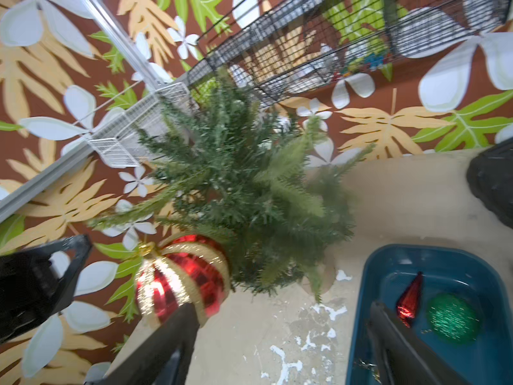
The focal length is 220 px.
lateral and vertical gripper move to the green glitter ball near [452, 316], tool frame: right 22 centimeters, down 17 centimeters
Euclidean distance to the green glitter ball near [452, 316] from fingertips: 30 centimeters
